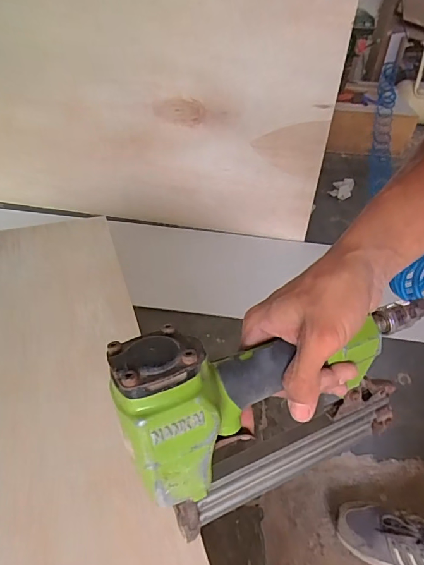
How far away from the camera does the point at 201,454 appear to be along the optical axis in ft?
0.854

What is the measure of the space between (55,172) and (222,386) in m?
1.476

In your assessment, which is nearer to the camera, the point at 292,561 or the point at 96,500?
the point at 96,500

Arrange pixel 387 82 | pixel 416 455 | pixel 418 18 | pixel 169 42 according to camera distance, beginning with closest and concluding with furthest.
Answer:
pixel 416 455, pixel 169 42, pixel 387 82, pixel 418 18

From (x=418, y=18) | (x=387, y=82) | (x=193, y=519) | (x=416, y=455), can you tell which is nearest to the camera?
(x=193, y=519)

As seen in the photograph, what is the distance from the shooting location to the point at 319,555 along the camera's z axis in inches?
32.82

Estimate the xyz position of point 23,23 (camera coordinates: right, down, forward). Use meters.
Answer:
(-0.584, -0.804, 1.292)

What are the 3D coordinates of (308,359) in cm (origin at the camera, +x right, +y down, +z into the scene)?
(6.3, 5.0, 27.1)

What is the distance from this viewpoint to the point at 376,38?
2047 mm

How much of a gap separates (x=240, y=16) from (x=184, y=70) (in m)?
0.227

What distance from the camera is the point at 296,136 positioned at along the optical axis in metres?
1.364

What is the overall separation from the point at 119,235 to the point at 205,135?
48.0 centimetres

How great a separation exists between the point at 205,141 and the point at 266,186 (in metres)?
0.265

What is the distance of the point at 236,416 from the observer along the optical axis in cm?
29.0

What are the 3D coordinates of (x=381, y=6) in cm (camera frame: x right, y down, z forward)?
(88.7, -144.7, 217.8)

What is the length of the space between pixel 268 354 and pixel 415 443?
37.65 inches

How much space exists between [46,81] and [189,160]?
1.739 ft

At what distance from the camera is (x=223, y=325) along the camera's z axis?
1248 millimetres

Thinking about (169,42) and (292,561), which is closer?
(292,561)

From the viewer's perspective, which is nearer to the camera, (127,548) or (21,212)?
(127,548)

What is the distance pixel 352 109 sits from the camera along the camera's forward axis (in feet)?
6.373

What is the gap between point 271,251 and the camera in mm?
1540

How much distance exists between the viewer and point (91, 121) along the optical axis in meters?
1.435
